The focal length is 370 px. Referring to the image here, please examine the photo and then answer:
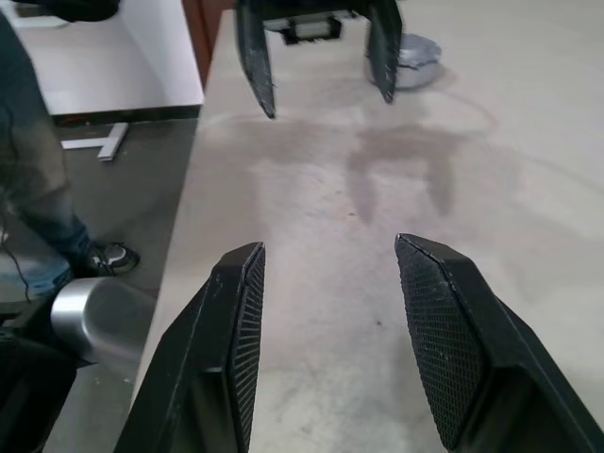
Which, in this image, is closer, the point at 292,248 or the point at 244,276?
the point at 244,276

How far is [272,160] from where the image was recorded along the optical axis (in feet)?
1.158

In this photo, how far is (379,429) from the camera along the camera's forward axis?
194mm

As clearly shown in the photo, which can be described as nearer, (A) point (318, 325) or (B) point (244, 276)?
(B) point (244, 276)

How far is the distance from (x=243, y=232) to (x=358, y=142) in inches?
5.76

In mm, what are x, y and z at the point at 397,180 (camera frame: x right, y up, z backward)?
(83, 36, -318)

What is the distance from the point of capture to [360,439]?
192 mm

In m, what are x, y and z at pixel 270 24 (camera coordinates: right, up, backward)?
(-0.017, 0.112, -0.209)

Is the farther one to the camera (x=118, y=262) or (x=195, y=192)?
(x=118, y=262)

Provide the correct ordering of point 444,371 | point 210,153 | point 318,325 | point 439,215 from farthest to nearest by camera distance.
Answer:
point 210,153
point 439,215
point 318,325
point 444,371

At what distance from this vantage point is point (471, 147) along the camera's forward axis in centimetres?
34.7

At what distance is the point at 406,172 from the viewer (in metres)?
0.324

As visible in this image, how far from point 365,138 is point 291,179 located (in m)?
0.090

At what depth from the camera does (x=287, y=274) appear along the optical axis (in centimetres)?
26.4

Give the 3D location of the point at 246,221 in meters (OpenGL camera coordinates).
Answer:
(-0.043, 0.002, -0.302)

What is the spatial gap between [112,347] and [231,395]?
375mm

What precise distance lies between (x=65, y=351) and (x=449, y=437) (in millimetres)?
392

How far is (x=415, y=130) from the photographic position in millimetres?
369

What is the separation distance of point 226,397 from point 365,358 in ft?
0.572

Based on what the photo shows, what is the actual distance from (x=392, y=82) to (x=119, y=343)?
36.5 centimetres

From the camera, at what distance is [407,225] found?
0.283 metres

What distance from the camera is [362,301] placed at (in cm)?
24.5

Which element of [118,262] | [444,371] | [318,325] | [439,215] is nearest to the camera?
[444,371]
